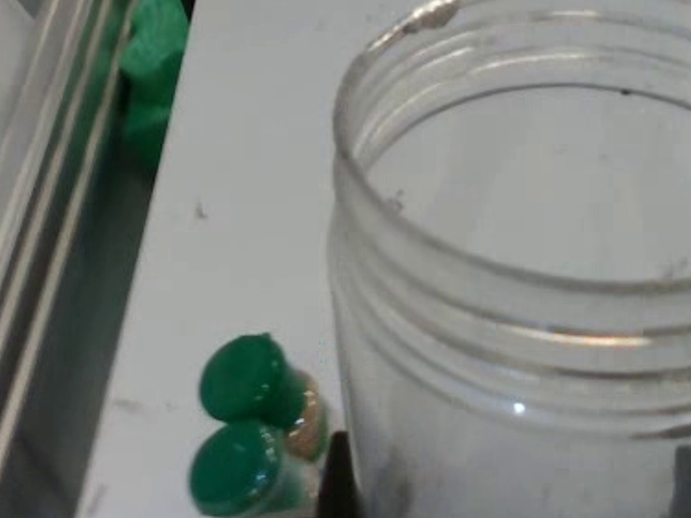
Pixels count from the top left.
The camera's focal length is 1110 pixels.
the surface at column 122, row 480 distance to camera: 548 millimeters
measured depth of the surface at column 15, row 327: 729 millimeters
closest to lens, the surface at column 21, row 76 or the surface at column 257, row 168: the surface at column 257, row 168
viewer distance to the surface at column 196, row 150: 695 millimeters
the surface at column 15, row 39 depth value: 935 millimeters
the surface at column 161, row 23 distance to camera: 923 millimeters
